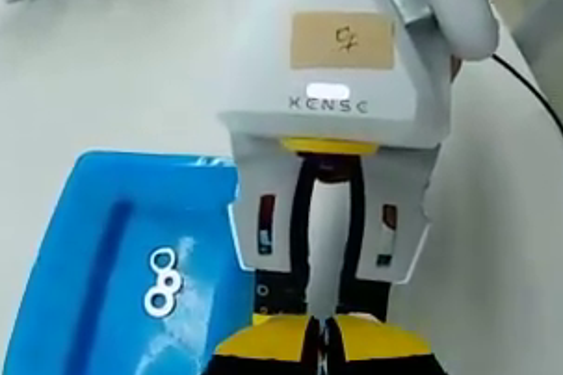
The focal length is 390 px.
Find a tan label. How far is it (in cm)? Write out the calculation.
Position in the image: (331, 39)
Endpoints: (292, 39), (393, 41)
Size in the image = √((393 − 292)² + (41 − 39)²) = 101 px
Physical size ≈ 2.5 cm
Depth = focal length × physical size ÷ size in the image = 390 × 2.5 ÷ 101 = 9.7 cm
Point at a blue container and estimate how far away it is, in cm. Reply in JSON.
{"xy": [91, 359], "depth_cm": 18.3}
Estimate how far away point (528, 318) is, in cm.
20.6
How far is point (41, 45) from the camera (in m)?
0.417
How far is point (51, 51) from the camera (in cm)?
40.7
